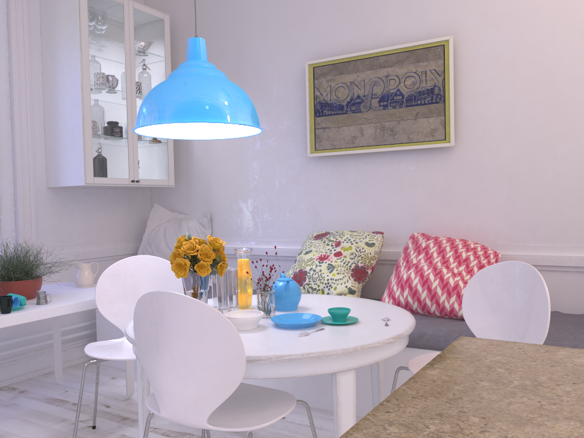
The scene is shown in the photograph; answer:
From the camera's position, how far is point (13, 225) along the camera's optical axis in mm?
3529

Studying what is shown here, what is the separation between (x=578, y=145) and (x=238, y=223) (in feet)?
7.47

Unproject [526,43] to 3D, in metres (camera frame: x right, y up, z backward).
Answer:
(1.28, 0.95, -2.96)

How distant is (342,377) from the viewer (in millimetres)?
1725

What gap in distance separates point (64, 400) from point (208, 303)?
1.23 meters

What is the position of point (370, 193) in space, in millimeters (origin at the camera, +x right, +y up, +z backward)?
(501, 161, -3472)

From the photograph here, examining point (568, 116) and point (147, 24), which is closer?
point (568, 116)

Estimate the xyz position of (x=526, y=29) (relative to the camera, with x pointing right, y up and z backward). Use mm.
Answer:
(1277, 1033, -2958)

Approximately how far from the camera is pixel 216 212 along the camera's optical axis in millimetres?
4140

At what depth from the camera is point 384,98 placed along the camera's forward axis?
3333mm

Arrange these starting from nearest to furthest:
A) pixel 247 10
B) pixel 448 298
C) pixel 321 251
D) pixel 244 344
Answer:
pixel 244 344
pixel 448 298
pixel 321 251
pixel 247 10

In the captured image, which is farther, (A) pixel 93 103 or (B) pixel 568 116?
(A) pixel 93 103

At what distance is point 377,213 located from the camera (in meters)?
3.45

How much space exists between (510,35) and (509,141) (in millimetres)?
582

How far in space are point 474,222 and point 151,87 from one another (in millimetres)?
2452

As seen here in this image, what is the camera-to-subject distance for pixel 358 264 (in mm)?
3180

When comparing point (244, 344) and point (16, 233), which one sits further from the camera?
point (16, 233)

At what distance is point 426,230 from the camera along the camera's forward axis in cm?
329

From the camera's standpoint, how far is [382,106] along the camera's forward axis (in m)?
3.34

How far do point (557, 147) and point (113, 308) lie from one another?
96.3 inches

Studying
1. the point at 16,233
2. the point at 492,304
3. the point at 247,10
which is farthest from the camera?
the point at 247,10

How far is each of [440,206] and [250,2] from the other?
6.59 ft

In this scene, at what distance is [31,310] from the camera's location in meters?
2.51
